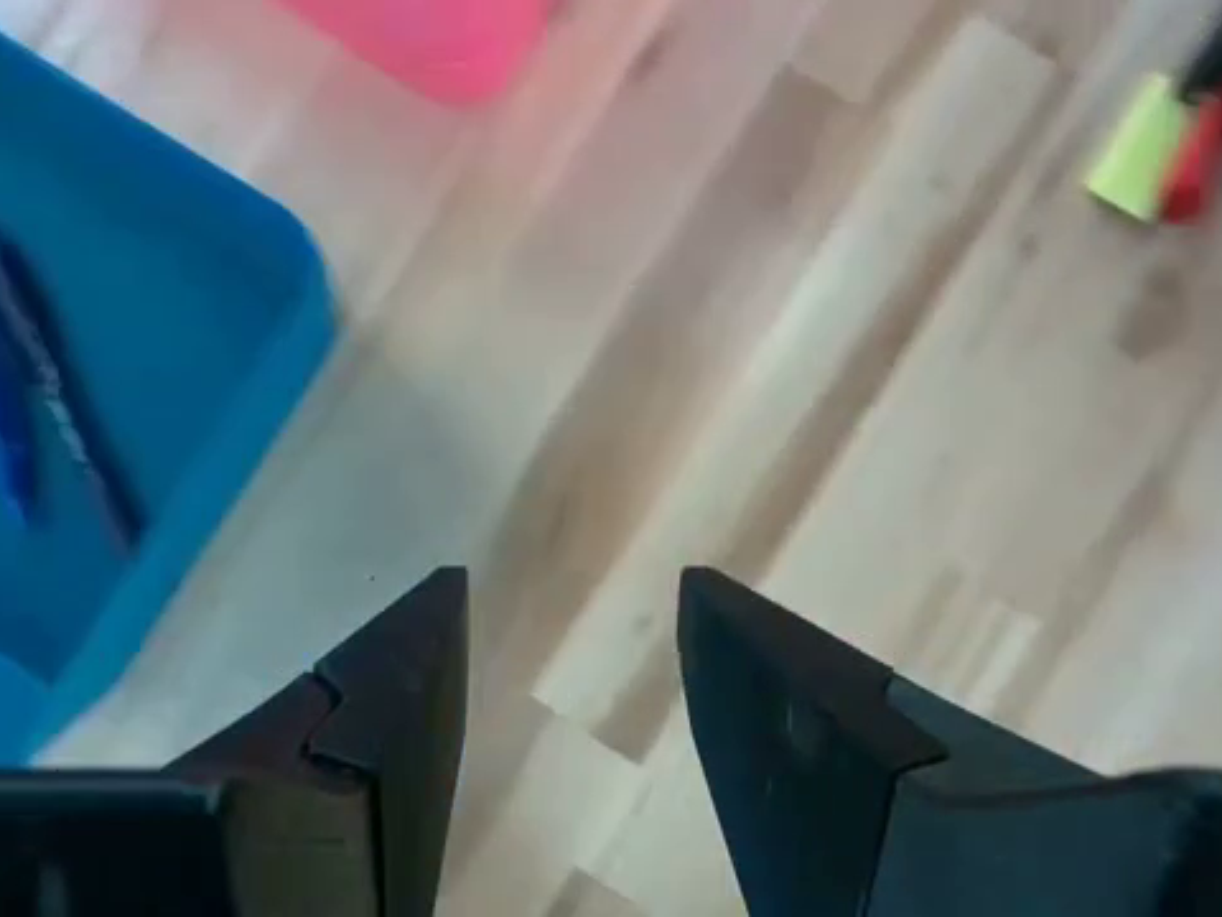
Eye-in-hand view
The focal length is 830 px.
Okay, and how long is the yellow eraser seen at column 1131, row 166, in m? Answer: It's about 0.044 metres long.
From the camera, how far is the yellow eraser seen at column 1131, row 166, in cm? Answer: 27.9 centimetres.
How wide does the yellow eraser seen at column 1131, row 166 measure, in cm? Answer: Looks like 2.0 centimetres.
